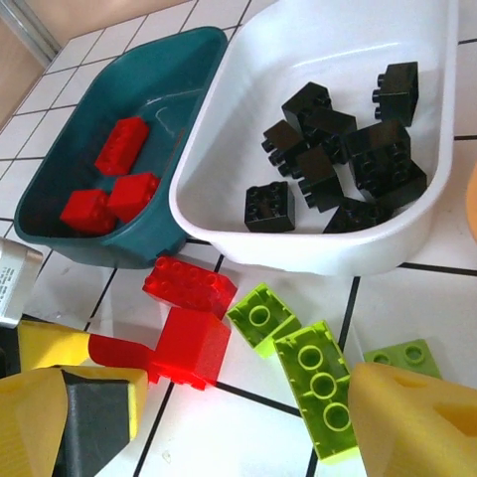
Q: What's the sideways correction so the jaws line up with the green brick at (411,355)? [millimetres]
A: 108 millimetres to the right
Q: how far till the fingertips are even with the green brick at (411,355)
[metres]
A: 0.085 metres
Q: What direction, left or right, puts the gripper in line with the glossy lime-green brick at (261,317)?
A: Right
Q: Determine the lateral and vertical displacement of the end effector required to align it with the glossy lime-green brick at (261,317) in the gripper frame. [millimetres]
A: 38 millimetres to the right, then 78 millimetres down
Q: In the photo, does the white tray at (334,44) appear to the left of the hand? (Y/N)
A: N
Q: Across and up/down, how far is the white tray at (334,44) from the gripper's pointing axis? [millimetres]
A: 118 millimetres to the right, then 76 millimetres up
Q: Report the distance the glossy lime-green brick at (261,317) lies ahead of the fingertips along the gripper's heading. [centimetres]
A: 12.9 centimetres
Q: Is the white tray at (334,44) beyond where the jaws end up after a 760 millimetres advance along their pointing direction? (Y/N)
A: N
